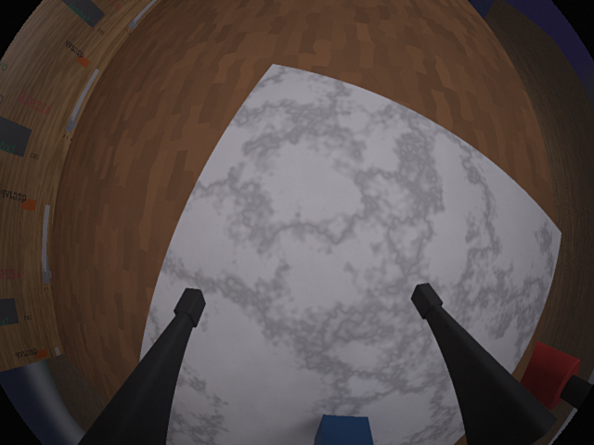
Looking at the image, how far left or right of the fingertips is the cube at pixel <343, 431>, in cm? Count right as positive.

2.5

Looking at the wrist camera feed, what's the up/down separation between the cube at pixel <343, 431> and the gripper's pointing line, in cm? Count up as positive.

-10.4

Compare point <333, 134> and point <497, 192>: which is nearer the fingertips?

point <333, 134>

